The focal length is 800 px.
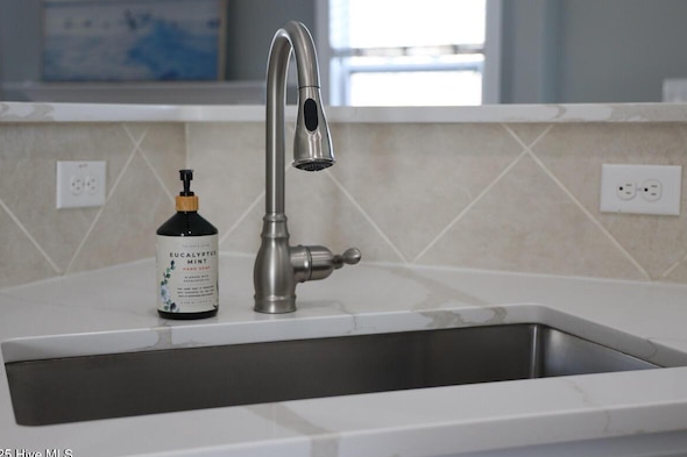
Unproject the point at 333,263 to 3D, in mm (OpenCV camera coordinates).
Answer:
(-13, 47, 1074)

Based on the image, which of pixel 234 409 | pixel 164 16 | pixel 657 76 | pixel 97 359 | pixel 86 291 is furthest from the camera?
pixel 164 16

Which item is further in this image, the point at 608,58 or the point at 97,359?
the point at 608,58

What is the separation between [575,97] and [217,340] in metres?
2.54

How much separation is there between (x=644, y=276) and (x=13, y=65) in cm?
373

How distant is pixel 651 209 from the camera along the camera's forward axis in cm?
124

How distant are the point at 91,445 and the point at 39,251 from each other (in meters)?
0.69

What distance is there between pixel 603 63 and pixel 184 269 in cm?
257

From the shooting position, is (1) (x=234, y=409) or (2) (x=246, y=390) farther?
(2) (x=246, y=390)

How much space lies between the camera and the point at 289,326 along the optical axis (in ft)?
3.31

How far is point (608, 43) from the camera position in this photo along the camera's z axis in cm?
314

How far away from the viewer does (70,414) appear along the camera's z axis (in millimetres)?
924

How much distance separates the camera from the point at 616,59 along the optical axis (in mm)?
3124

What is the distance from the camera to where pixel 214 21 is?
3.69 meters

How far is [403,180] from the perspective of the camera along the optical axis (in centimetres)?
137

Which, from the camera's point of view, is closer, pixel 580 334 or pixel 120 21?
pixel 580 334

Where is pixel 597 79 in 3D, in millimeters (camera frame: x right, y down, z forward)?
(1002, -587, 3155)

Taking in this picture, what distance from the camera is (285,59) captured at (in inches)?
40.7

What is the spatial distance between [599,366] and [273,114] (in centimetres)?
53

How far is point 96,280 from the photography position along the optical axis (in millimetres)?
1261

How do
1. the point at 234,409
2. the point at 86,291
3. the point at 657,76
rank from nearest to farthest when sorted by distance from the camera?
the point at 234,409
the point at 86,291
the point at 657,76

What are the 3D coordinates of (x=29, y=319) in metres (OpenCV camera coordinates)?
(-0.39, 0.11, 1.01)

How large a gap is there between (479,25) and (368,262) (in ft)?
7.03
